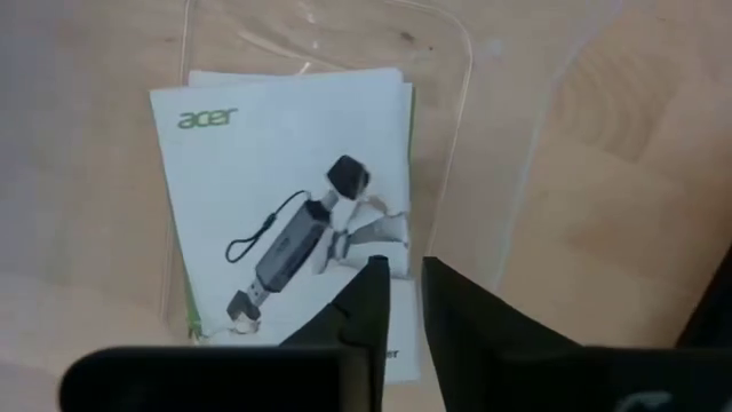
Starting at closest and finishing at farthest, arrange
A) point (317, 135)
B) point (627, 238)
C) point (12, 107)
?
point (317, 135) < point (12, 107) < point (627, 238)

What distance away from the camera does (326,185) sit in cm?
11.2

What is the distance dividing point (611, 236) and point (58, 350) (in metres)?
0.265

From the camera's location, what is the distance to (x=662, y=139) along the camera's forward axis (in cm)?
16.6

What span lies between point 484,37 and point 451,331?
0.127 metres

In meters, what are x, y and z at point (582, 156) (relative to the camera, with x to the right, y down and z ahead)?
(0.097, -0.023, 0.166)

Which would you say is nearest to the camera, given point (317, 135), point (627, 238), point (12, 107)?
point (317, 135)

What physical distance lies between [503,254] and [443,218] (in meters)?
0.035

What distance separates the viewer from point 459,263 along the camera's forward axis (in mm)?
174

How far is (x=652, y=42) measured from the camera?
6.17 inches

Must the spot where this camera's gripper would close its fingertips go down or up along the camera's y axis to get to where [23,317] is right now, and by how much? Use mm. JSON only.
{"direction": "down", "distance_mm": 31}

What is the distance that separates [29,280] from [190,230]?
0.349 ft

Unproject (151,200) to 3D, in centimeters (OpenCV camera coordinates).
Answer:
(-9.3, -0.3, 15.8)

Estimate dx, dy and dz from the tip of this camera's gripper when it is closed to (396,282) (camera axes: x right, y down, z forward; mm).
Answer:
(-1, 5, 6)

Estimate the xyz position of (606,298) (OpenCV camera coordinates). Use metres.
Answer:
(0.120, 0.045, 0.183)

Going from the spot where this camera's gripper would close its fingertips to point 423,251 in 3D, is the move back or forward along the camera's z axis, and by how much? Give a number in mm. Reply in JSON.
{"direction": "forward", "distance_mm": 62}

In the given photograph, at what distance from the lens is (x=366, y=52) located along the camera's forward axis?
0.494 ft

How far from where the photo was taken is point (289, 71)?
150 mm

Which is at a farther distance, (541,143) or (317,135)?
(541,143)

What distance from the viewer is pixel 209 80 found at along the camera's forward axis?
0.484 feet

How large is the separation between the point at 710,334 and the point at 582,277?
0.064 m

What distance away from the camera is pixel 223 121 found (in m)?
0.111

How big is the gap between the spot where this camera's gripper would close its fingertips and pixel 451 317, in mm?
36

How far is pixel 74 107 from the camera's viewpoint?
148 mm

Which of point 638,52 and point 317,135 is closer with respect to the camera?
point 317,135

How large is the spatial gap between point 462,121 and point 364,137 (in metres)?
0.068

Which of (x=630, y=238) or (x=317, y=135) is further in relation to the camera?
(x=630, y=238)
